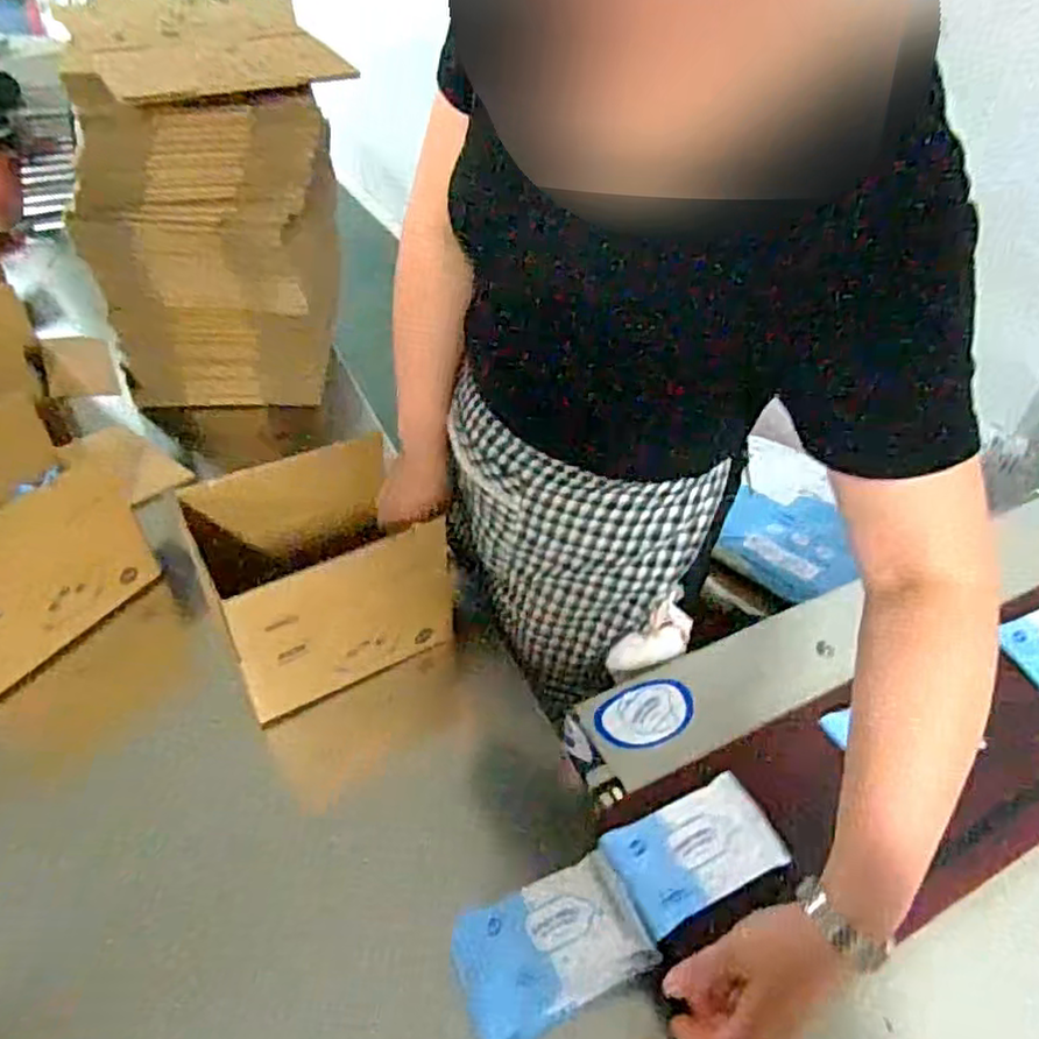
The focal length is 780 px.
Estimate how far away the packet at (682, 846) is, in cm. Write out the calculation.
Edge pixels: (622, 891), (761, 808)
Actual size ≈ 13.4 cm
Apparent size = sqrt((761 - 622)^2 + (891 - 808)^2) = 162 px
Depth = focal length * actual size / apparent size = 780 * 13.4 / 162 = 64.5 cm
